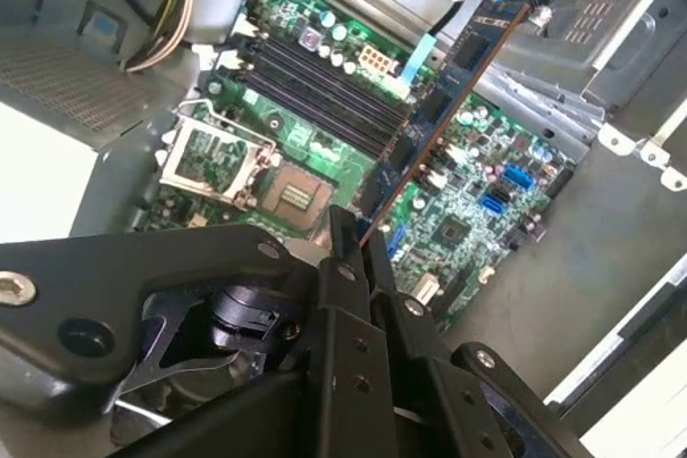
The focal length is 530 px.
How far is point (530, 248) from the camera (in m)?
0.37
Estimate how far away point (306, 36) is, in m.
0.31
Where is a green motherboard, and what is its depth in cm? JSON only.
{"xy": [310, 95], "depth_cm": 33.2}
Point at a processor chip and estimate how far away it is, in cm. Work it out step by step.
Location: (298, 195)
Edges: (283, 221), (310, 172)
Apparent span = √((310 − 283)² + (221 − 172)²) = 56 px
Real span ≈ 4.0 cm
Depth = focal length × real span / apparent span = 530 × 4.0 / 56 = 37.9 cm
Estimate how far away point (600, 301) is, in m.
0.29
